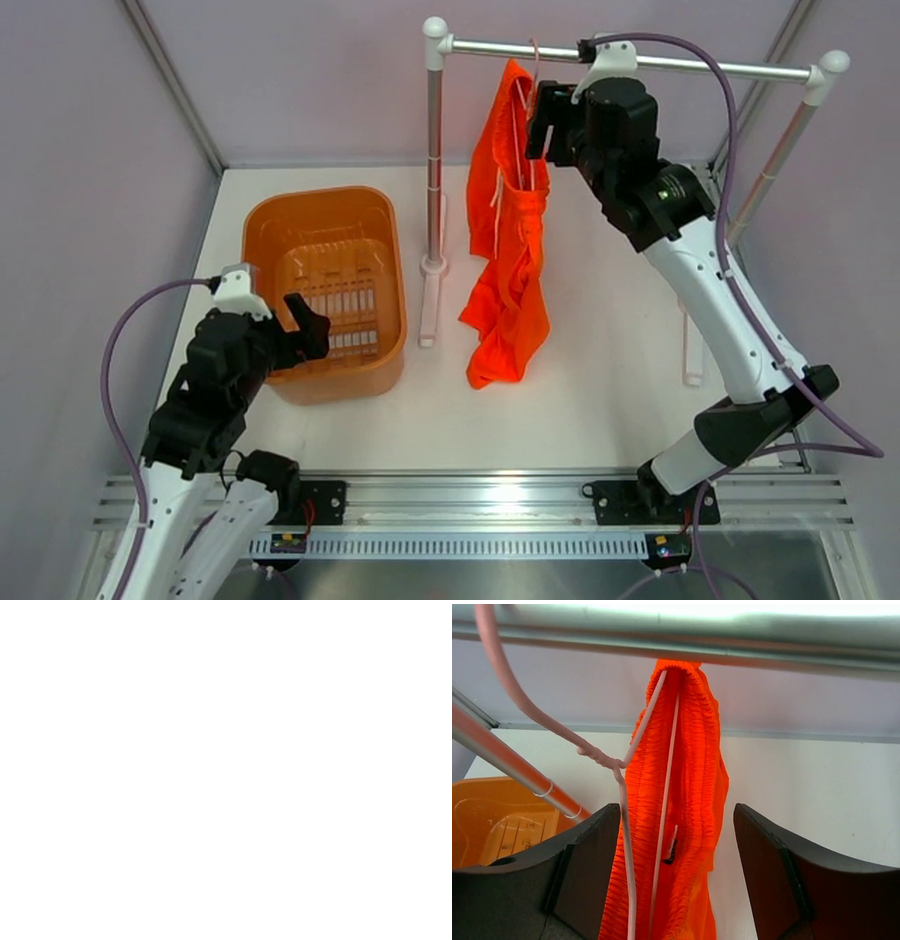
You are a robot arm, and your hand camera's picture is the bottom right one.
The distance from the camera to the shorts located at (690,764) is 289mm.
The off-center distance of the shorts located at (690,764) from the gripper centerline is 14mm right.
